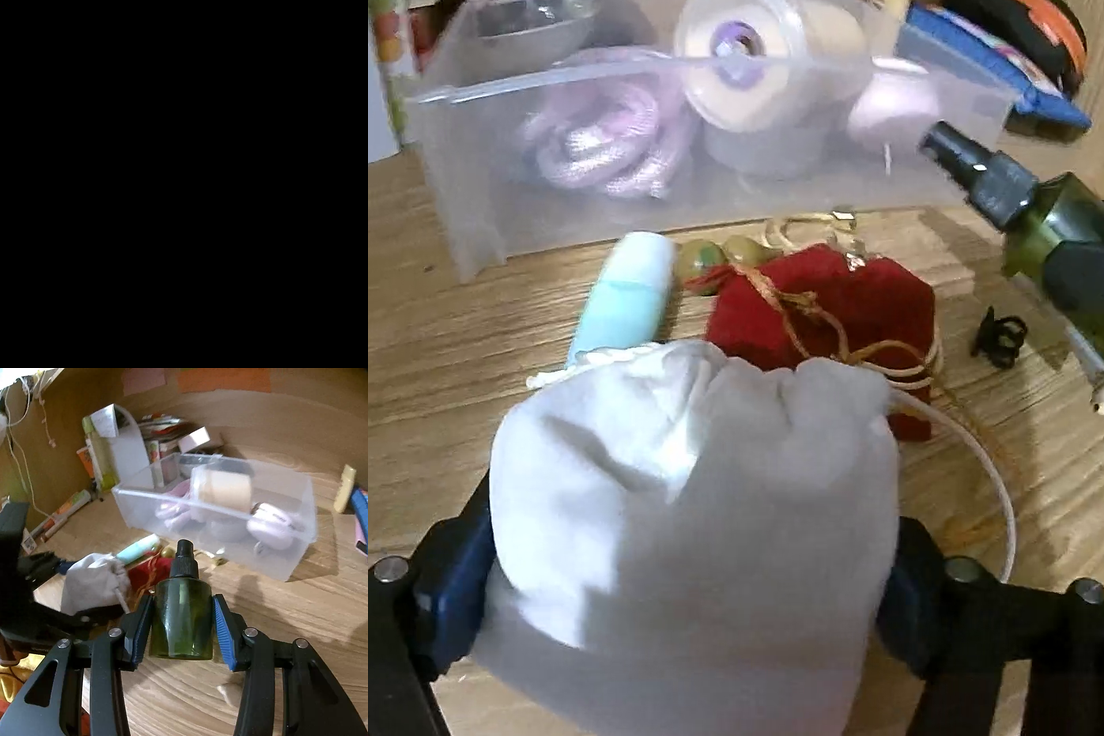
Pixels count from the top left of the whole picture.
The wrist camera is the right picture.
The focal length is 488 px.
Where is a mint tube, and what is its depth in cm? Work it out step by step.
Position in the image: (623, 300)
Edges: (590, 291), (662, 316)
Span in pixels = √((662 − 590)² + (316 − 291)²) = 76 px
Real span ≈ 2.6 cm
Depth = focal length × real span / span in pixels = 488 × 2.6 / 76 = 16.7 cm
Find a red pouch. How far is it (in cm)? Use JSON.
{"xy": [829, 308], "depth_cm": 14.7}
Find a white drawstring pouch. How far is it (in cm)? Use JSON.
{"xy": [694, 545], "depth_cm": 7.6}
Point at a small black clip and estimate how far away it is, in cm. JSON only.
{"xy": [999, 336], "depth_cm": 15.2}
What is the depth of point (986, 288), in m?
0.186
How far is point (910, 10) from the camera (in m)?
0.332
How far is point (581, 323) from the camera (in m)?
0.153
